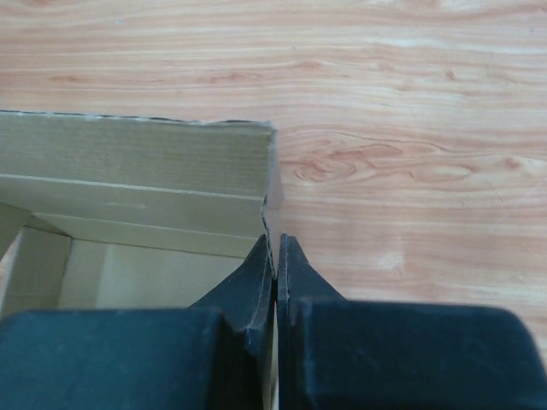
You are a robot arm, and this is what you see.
Which is at a greater distance from the camera, pixel [273, 32] or pixel [104, 278]?
Answer: pixel [273, 32]
How far from pixel [346, 108] is pixel [544, 294]?
Answer: 19.1 cm
Is the camera more than 10 cm away from pixel [166, 75]? Reply YES or NO.
Answer: YES
Figure out whether pixel [346, 108] or pixel [266, 312] is nearer the camera.
Answer: pixel [266, 312]
Which is nearer to us in this shot, pixel [544, 294] or pixel [81, 99]?
Answer: pixel [544, 294]
How far from pixel [266, 312] is pixel [81, 99]?
Answer: 31.0 cm
